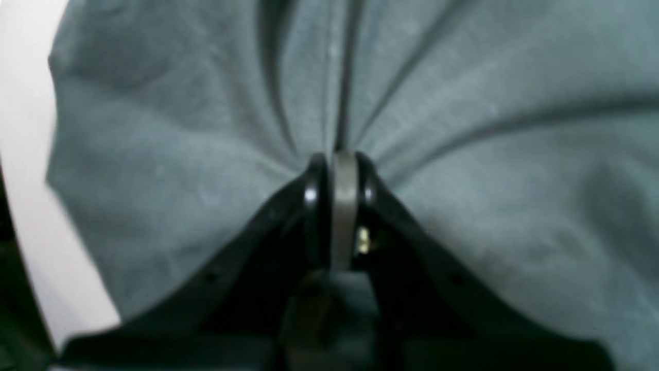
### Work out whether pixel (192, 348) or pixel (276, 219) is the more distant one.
Pixel (276, 219)

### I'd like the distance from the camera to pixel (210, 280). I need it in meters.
Roughly 0.06 m

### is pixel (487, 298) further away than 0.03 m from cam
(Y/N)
Y

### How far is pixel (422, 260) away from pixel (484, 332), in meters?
Roughly 0.02 m

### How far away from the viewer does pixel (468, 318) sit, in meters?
Roughly 0.05 m

